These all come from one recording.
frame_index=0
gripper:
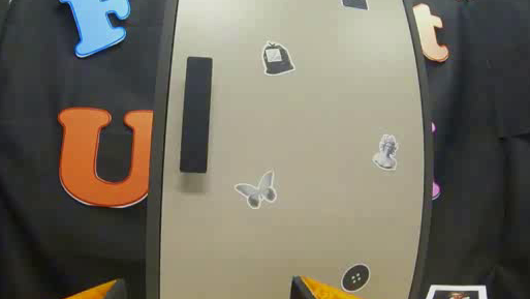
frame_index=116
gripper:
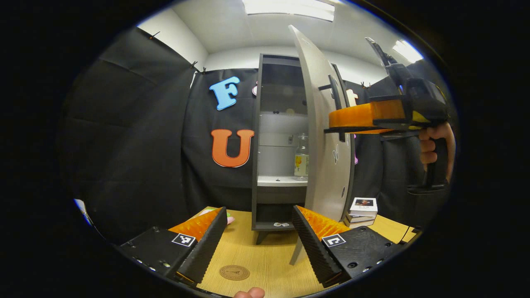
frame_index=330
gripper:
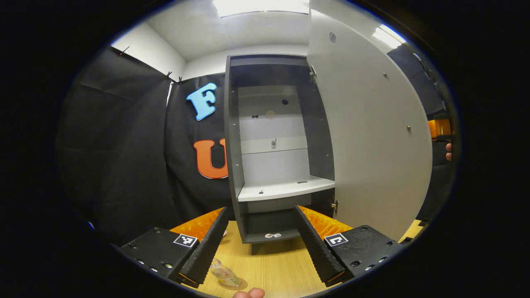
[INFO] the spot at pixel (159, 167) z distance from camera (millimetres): 699
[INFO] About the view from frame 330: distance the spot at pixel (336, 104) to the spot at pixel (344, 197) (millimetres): 336
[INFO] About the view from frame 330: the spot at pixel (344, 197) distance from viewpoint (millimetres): 345
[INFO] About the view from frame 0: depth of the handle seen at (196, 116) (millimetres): 360
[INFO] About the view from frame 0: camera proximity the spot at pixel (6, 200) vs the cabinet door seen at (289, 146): cabinet door seen at (289, 146)
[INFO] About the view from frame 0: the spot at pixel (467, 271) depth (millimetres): 957
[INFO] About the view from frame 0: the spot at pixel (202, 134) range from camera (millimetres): 360
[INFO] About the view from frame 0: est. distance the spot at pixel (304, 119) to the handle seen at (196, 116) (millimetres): 132
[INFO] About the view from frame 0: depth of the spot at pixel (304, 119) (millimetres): 405
